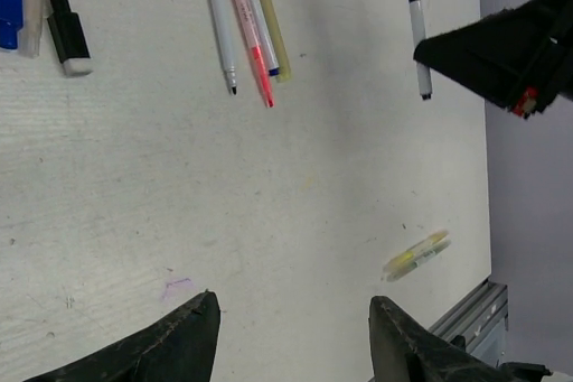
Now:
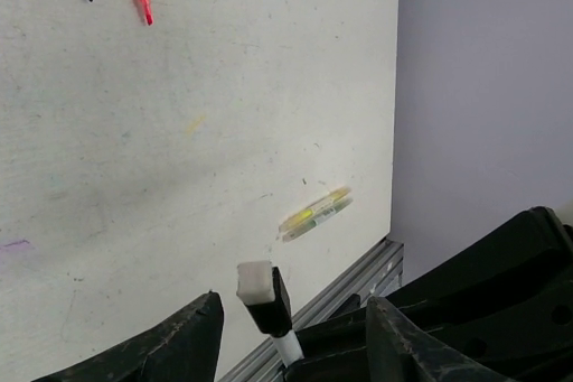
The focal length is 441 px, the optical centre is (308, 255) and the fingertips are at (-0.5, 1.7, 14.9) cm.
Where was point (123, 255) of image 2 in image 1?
[256, 292]
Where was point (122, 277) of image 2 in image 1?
[255, 310]
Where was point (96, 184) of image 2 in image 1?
[237, 233]
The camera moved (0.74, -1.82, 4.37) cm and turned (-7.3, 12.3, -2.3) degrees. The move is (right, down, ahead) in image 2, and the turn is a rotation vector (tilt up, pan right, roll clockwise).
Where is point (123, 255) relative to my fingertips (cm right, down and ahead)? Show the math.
Match in image 1: (256, 292)
Lens distortion: small
Corrected for the turn = (256, 292) rotated by (7.3, -12.3, 2.3) degrees = (156, 232)
Parallax in x = 156 - 123 = 33 px
Pixels from centre = 156 - 308 = -152 px
Depth = (focal length * move right - pixels from centre * move ahead) / parallax = (441 * 0.74 - (-152) * 4.37) / 33 = (326.34 - (-664.24)) / 33 = 990.58 / 33 = 30.0 cm
Right of the camera ≈ -12.7 cm
Down from the camera ≈ 0.1 cm
Offset = (right, down, depth) - fingertips = (-12.7, 0.1, 30.0) - (-0.5, 1.7, 14.9) = (-12.2, -1.6, 15.1) cm
Between the fingers? no
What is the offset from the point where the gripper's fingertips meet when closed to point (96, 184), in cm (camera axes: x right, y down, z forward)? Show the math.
Match in image 1: (237, 233)
Lens distortion: small
Corrected for the turn = (237, 233) rotated by (7.3, -12.3, 2.3) degrees = (135, 168)
Parallax in x = 135 - 96 = 39 px
Pixels from centre = 135 - 308 = -173 px
Depth = (focal length * move right - pixels from centre * move ahead) / parallax = (441 * 0.74 - (-173) * 4.37) / 39 = (326.34 - (-756.01)) / 39 = 1082.35 / 39 = 27.8 cm
Right of the camera = (x - centre x) * depth / focal length = (96 - 308) * 27.8 / 441 = -13.4 cm
Down from the camera = (y - centre y) * depth / focal length = (184 - 255) * 27.8 / 441 = -4.5 cm
Offset = (right, down, depth) - fingertips = (-13.4, -4.5, 27.8) - (-0.5, 1.7, 14.9) = (-12.9, -6.2, 12.9) cm
Between the fingers? no
